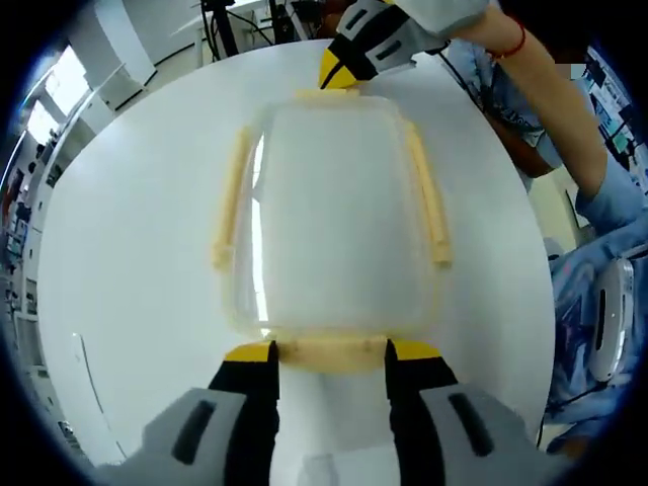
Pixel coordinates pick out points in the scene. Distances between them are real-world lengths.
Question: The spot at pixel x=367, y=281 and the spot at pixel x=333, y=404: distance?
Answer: 8.4 cm

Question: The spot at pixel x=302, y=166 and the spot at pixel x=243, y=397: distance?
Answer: 14.9 cm

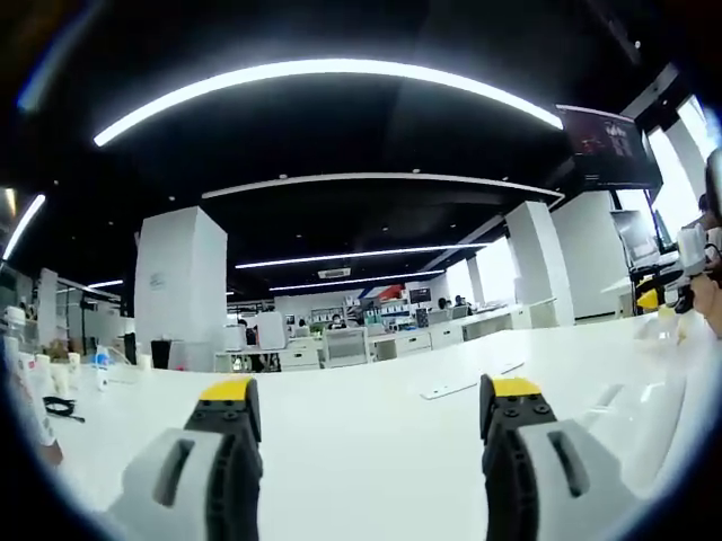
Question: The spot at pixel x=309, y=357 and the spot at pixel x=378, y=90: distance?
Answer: 267.0 cm

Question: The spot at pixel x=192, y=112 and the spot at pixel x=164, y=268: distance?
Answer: 189.8 cm

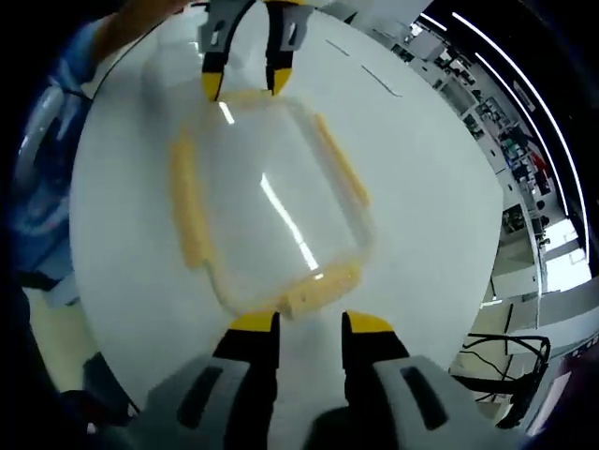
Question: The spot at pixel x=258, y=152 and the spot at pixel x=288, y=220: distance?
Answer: 7.1 cm

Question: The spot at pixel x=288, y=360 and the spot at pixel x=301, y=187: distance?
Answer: 14.2 cm

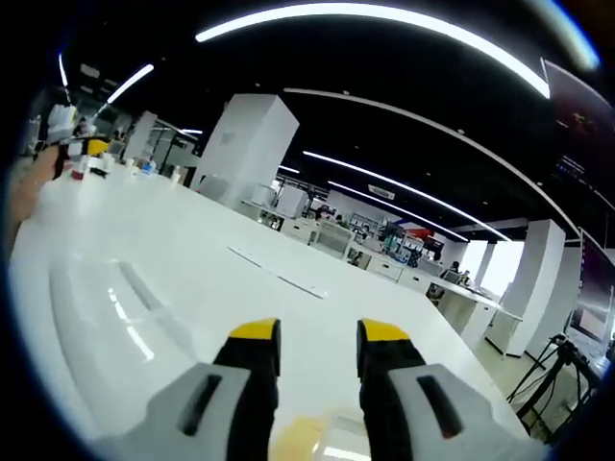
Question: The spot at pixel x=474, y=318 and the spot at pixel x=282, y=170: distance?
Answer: 519.3 cm

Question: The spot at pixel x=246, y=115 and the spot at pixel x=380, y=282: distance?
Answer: 337.9 cm

